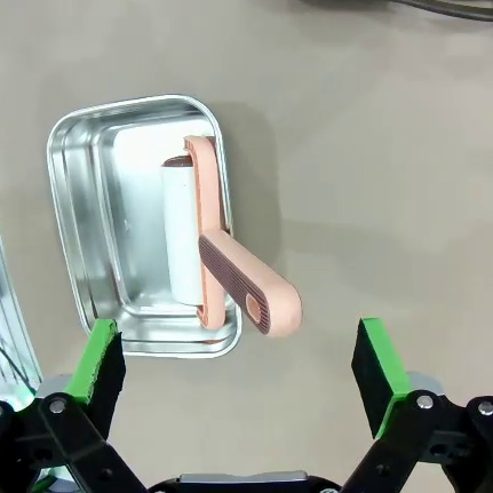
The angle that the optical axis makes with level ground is 70 deg.
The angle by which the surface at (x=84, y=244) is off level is 88 deg.
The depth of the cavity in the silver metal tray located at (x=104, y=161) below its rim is 0.056 m.
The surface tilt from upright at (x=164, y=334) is 4 deg.
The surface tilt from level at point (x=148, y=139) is 1 deg.
